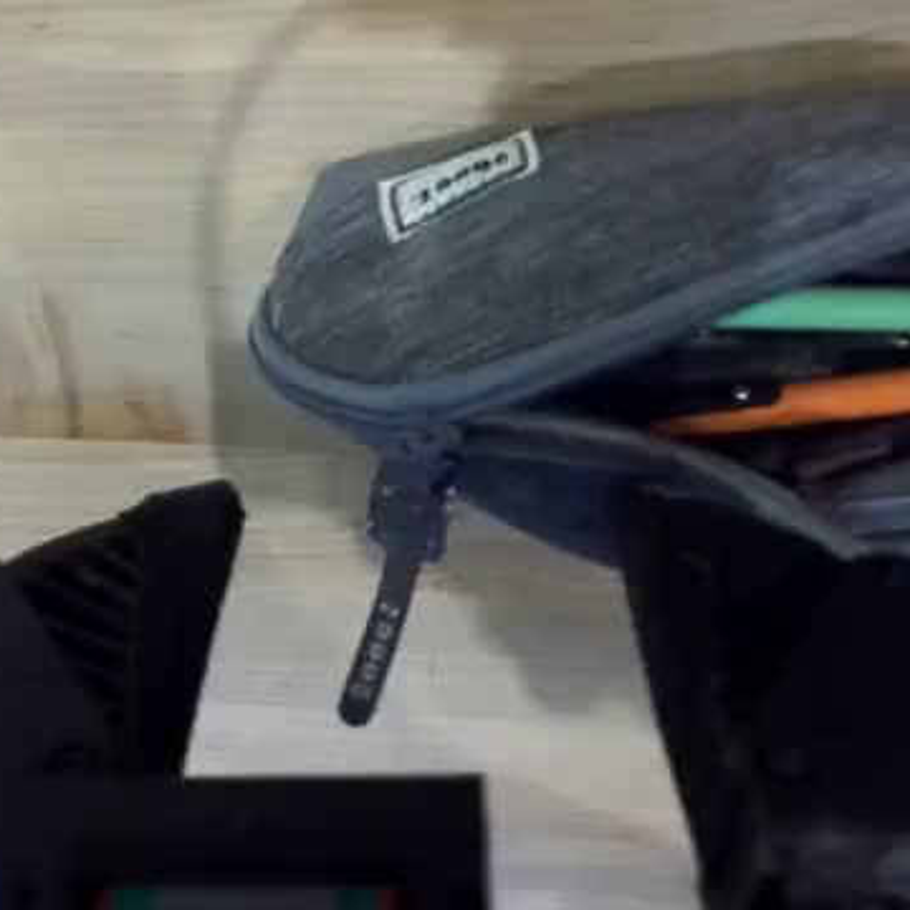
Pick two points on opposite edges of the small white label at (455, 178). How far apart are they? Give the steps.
Real size: about 3.7 cm
Endpoints: (381, 216), (535, 139)
Size in pixels = sqrt((535 - 381)^2 + (216 - 139)^2) = 172 px
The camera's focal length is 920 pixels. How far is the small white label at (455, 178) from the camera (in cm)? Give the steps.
Depth = focal length * real size / size in pixels = 920 * 3.7 / 172 = 19.8 cm
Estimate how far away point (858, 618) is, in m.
0.121
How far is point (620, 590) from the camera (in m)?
0.281
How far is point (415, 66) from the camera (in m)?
0.241
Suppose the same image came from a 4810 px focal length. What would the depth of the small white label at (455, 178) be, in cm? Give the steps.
Depth = focal length * real size / size in pixels = 4810 * 3.7 / 172 = 103.5 cm
